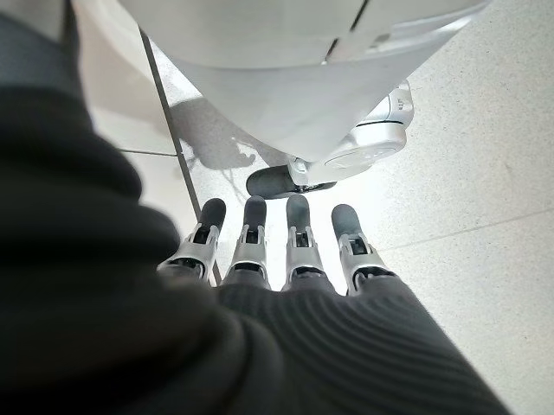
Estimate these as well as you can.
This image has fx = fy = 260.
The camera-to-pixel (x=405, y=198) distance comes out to 52.6 centimeters.
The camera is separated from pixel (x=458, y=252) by 52.6 centimeters.
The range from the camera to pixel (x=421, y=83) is 51.2 centimeters.
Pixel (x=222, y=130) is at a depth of 51.1 centimeters.
